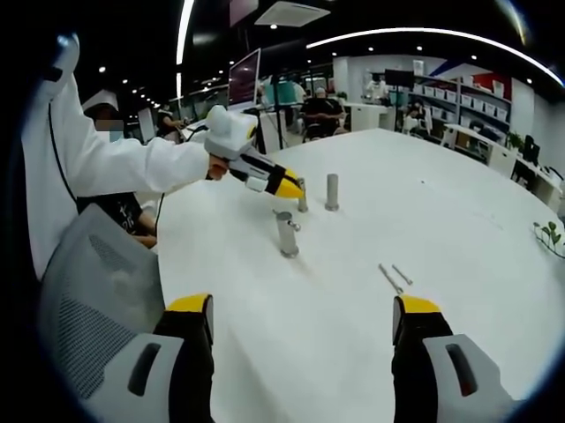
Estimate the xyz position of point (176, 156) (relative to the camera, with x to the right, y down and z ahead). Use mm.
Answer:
(-186, -95, 246)

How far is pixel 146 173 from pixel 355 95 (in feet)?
20.13

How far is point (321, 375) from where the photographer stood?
0.415 feet

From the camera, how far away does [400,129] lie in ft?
10.71

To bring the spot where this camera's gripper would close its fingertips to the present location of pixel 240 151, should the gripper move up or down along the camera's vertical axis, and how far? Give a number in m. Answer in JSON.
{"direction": "up", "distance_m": 0.162}

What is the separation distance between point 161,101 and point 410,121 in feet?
20.46

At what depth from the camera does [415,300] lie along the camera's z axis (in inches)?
4.63

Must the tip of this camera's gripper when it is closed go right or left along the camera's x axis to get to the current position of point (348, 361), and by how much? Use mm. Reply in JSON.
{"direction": "right", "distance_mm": 49}

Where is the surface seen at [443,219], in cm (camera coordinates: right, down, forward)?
(28.8, 0.7, 27.6)

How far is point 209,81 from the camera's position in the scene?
12.698 feet

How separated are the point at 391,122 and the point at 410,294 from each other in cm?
397.8

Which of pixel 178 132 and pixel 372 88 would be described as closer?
pixel 178 132

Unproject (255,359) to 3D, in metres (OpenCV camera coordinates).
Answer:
(-0.038, 0.144, 0.144)

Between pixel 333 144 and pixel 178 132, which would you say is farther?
pixel 178 132

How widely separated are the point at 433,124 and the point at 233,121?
529.4 centimetres

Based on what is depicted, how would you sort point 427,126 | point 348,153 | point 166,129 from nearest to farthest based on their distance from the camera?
point 348,153 → point 166,129 → point 427,126

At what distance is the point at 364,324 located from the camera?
0.541ft

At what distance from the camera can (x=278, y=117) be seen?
70.35 inches

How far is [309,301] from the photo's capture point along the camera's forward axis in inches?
7.78

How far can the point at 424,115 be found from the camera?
10.428 feet

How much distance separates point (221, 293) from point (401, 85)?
4107 mm

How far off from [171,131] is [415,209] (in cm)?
346.5

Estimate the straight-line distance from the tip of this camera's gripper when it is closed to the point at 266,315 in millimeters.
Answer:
87

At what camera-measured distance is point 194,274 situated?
0.787 feet

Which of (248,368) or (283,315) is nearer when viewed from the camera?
(248,368)

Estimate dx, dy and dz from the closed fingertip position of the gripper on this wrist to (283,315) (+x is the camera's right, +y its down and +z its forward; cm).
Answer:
(-1.5, 4.8, 6.0)

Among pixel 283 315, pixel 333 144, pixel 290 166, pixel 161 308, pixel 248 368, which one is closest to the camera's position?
pixel 248 368
